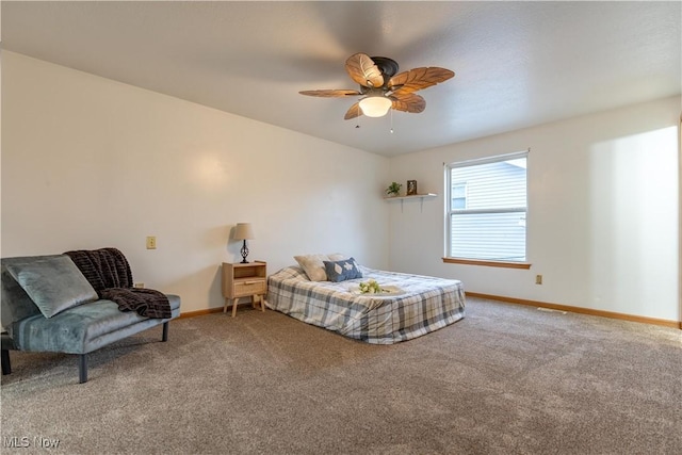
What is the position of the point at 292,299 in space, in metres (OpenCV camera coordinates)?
(-0.55, 0.83, 3.64)

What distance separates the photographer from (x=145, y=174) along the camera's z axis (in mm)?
3309

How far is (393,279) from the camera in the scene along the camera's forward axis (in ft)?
13.1

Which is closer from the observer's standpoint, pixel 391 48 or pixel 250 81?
pixel 391 48

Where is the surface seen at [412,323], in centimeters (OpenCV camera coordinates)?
(69, 92, 305)

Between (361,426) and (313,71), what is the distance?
2709 mm

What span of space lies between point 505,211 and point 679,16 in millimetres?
2783

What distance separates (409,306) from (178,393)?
1.99 m

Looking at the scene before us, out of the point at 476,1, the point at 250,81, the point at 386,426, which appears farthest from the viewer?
the point at 250,81

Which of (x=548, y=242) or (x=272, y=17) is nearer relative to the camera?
(x=272, y=17)

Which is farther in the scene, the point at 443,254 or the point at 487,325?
the point at 443,254

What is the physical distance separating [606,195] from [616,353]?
200 centimetres

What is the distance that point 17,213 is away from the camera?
8.67 feet

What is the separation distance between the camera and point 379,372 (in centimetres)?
225

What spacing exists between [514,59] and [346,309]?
8.48 feet

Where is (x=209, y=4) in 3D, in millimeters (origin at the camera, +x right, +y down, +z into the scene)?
(-837, -1417, 2025)

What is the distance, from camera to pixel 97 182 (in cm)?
303

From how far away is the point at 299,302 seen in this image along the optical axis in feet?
11.6

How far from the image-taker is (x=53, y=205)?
2807 mm

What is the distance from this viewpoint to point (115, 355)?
246 cm

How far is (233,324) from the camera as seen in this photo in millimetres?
3342

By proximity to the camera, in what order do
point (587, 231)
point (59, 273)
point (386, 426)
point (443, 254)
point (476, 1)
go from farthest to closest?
point (443, 254), point (587, 231), point (59, 273), point (476, 1), point (386, 426)

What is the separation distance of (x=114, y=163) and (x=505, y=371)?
3877 mm
